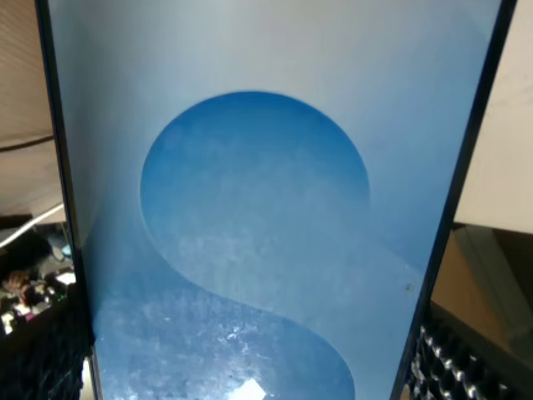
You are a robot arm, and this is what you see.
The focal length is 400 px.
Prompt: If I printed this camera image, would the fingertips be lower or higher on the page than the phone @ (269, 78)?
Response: lower

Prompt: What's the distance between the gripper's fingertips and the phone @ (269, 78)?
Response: 58 millimetres

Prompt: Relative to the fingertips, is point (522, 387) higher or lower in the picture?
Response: lower

